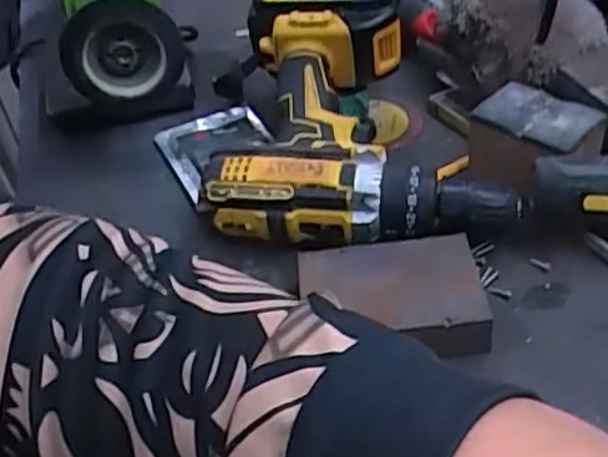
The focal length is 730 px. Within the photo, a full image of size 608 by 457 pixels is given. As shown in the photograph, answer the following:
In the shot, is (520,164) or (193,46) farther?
(193,46)

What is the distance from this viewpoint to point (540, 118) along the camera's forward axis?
46.8 centimetres

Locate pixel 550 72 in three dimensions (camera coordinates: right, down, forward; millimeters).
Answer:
(170, -107, 502)

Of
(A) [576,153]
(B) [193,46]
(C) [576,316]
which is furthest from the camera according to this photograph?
(B) [193,46]

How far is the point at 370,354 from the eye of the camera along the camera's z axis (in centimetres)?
19.2

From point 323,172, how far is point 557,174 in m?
0.135

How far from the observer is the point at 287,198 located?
1.429 feet

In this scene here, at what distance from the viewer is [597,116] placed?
18.03 inches

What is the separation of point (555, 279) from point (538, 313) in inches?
1.24

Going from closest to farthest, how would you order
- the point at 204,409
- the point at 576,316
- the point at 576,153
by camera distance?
the point at 204,409, the point at 576,316, the point at 576,153

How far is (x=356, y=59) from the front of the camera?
1.797 feet

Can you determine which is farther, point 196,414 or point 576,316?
point 576,316

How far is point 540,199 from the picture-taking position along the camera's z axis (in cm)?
41.7

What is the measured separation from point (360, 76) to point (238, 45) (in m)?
0.211

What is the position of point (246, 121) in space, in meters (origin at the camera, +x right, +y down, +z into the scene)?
(-0.047, -0.088, 0.605)

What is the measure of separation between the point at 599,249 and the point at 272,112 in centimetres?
29.1

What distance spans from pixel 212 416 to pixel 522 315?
256mm

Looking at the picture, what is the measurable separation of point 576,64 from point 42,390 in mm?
415

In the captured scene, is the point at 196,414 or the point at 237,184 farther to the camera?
the point at 237,184

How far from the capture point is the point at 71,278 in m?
0.241

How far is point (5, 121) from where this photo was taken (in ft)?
5.772

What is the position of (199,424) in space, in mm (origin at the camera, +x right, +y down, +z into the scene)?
(-29, 54, 202)

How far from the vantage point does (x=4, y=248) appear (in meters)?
0.251
